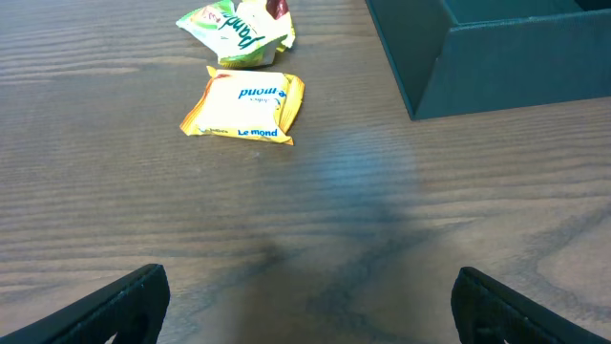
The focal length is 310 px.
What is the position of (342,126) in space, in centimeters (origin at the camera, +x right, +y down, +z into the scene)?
(2.6, -3.4, 23.5)

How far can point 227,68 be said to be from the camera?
0.832 ft

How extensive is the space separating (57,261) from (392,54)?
0.938ft

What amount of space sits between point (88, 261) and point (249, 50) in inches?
7.05

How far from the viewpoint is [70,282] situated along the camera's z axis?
18.3 centimetres

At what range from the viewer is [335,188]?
0.21 m

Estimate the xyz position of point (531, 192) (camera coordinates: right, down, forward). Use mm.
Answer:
(147, 14, 203)

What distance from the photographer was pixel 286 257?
18.7 cm

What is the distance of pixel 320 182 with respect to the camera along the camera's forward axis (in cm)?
21.2

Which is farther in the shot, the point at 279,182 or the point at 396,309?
the point at 279,182

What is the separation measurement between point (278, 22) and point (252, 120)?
0.10 metres

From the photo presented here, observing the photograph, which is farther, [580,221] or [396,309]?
[580,221]

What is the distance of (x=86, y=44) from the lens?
0.30 m

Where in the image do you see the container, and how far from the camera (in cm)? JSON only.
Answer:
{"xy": [496, 57], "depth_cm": 18.2}

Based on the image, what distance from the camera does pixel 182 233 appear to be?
197 millimetres

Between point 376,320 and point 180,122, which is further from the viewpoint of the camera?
point 180,122

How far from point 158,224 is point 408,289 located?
15.9 cm

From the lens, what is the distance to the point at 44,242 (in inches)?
7.73
